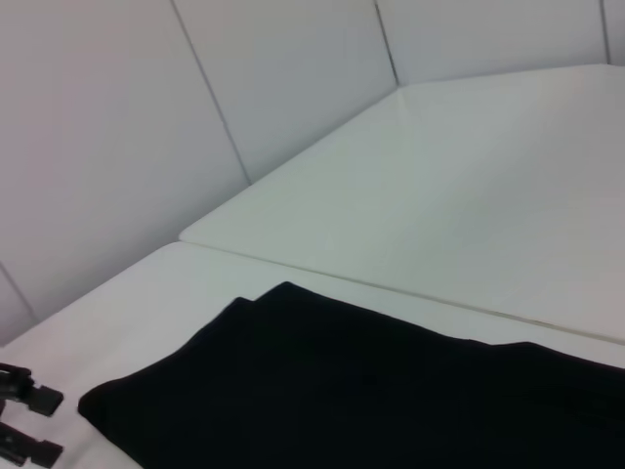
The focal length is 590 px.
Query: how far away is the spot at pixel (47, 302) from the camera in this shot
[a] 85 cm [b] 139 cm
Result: [a] 85 cm
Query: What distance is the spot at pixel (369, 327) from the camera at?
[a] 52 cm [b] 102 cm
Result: [a] 52 cm
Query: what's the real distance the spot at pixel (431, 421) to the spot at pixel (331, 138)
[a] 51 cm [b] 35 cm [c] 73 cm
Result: [c] 73 cm
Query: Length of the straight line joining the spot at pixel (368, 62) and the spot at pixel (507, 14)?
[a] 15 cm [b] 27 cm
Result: [b] 27 cm
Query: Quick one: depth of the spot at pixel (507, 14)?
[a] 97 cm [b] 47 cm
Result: [a] 97 cm
